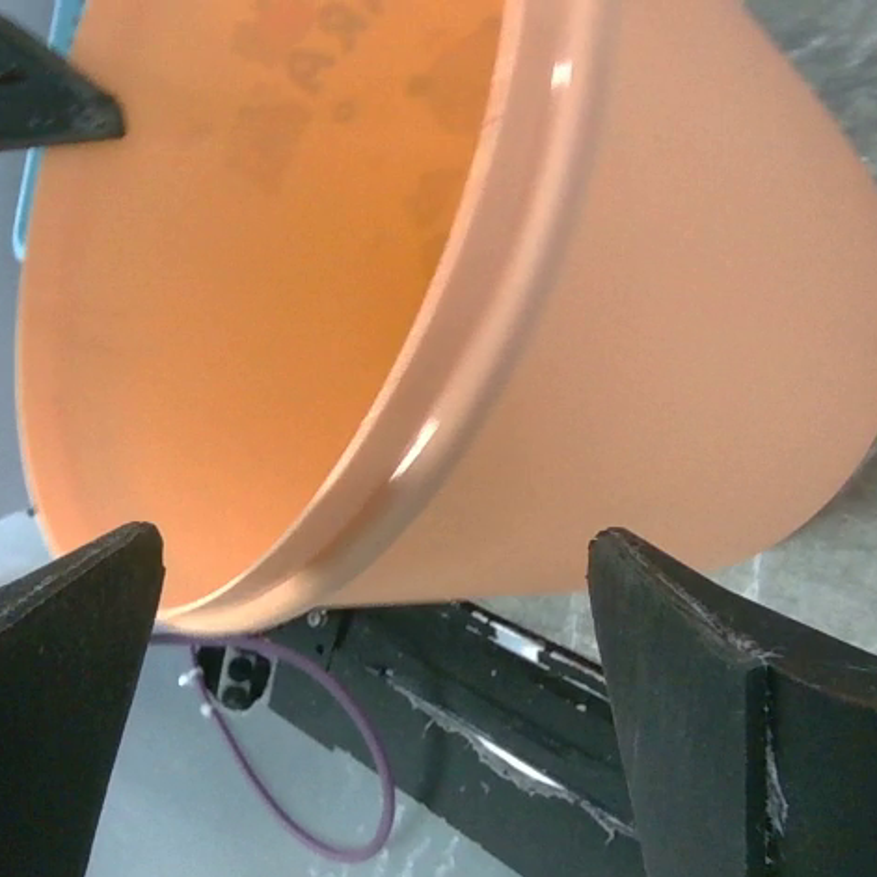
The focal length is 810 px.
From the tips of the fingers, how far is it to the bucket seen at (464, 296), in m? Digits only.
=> 0.048
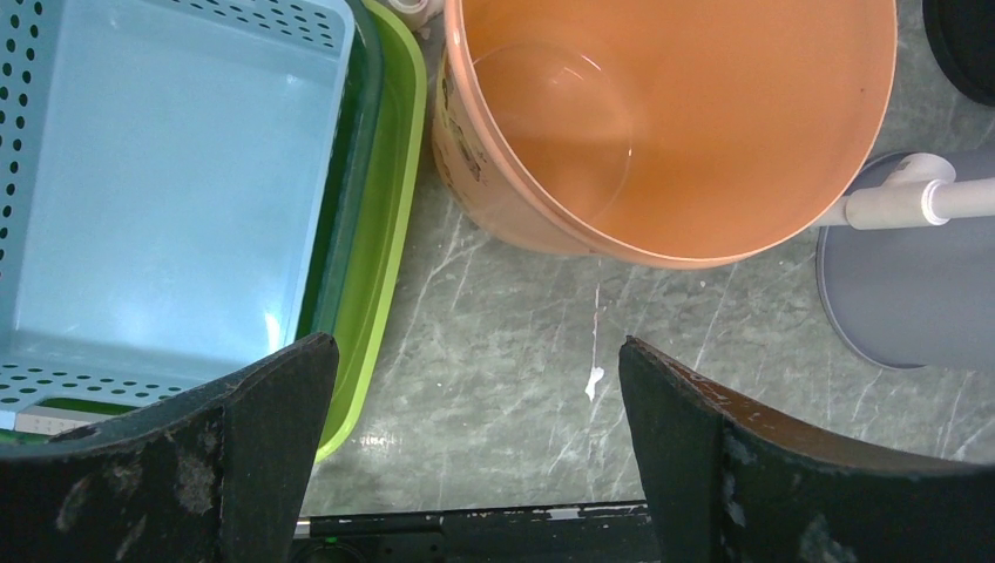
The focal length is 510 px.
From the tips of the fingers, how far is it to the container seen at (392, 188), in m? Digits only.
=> 0.286
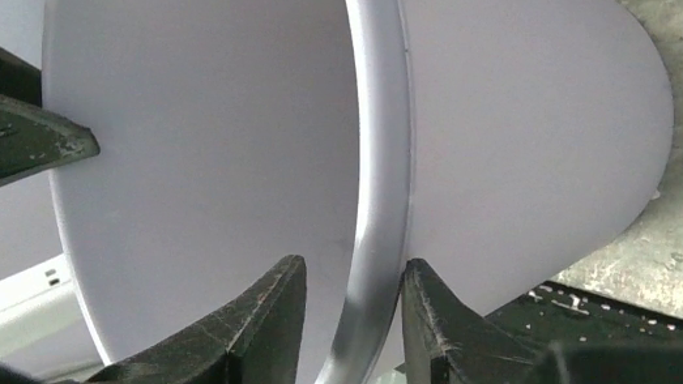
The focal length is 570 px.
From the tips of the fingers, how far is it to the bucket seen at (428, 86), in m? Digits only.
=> 0.050
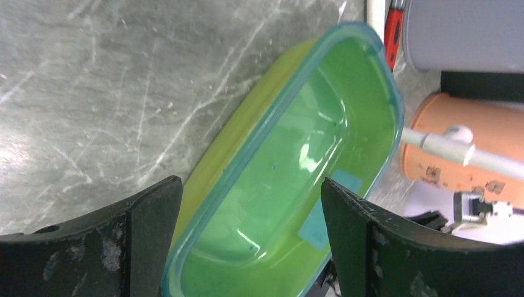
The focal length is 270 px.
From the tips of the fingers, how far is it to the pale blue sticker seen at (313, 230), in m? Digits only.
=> 0.335
